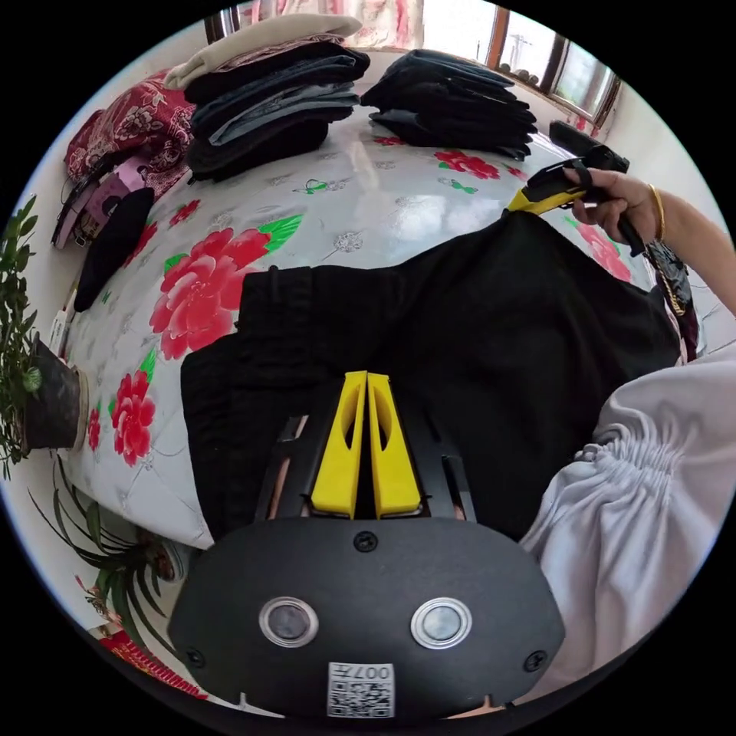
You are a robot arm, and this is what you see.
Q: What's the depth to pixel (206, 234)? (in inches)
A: 9.6 inches, roughly.
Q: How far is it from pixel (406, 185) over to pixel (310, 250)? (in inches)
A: Straight line: 8.2 inches.
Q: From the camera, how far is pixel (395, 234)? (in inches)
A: Estimated at 9.3 inches.
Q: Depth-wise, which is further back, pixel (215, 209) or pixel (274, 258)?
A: Pixel (215, 209) is more distant.
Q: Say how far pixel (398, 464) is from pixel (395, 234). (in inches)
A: About 10.4 inches apart.
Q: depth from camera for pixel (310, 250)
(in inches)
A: Approximately 9.0 inches.
